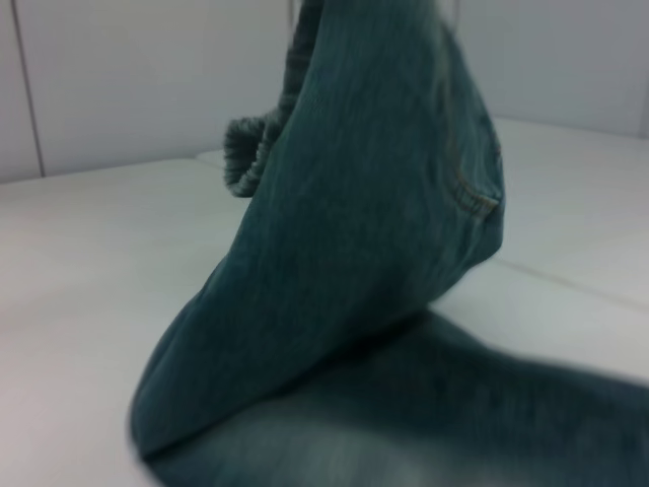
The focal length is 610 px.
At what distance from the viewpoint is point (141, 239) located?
1.788 feet

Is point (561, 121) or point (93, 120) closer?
point (93, 120)

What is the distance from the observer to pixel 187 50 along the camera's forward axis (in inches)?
31.91

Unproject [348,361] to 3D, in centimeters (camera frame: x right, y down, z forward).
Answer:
(0.9, 6.4, 33.6)

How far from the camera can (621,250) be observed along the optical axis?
1.696 ft

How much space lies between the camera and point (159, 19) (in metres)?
0.775

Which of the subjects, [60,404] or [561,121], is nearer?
[60,404]

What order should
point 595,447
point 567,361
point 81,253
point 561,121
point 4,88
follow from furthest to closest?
1. point 561,121
2. point 4,88
3. point 81,253
4. point 567,361
5. point 595,447

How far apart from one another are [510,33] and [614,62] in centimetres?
17.9

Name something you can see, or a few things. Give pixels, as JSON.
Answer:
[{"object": "lifted denim", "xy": [374, 202]}]

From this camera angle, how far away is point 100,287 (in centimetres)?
44.9

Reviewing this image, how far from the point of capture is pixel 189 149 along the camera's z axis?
86.5 centimetres

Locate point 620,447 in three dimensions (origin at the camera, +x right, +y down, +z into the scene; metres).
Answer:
(0.128, 0.090, 0.274)

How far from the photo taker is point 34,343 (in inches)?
14.71

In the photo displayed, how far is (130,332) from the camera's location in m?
0.385

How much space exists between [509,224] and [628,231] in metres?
0.103

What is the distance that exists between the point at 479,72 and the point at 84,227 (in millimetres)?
794

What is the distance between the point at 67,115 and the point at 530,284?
58.4 centimetres
